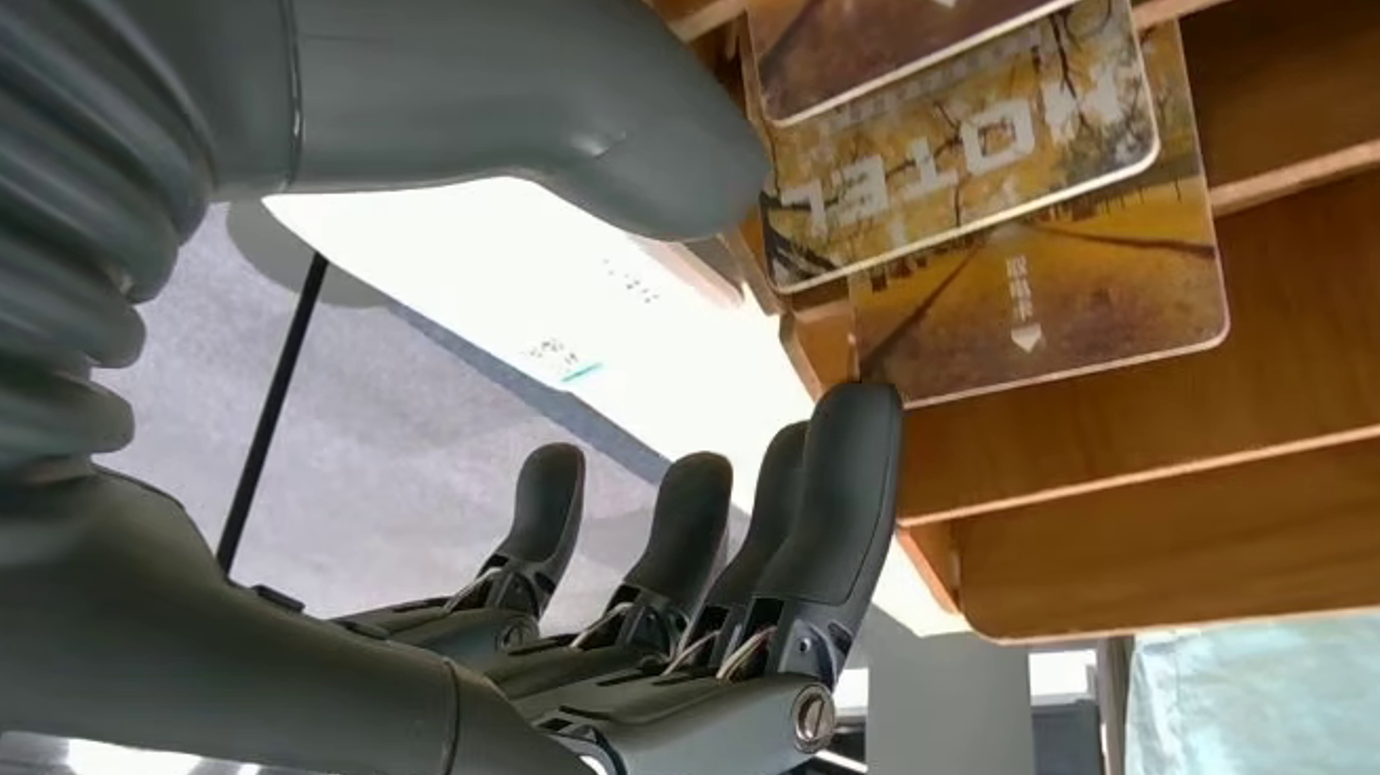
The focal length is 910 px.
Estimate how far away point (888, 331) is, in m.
0.15
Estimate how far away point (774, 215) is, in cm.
13.9
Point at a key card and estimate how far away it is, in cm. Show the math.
Position in the image: (989, 129)
Edge pixels: (767, 221), (1143, 72)
Size in the image = √((1143 - 767)² + (221 - 72)²) = 404 px
Actual size ≈ 5.4 cm
Depth = focal length × actual size / size in the image = 910 × 5.4 / 404 = 12.2 cm
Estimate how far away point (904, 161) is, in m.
0.13
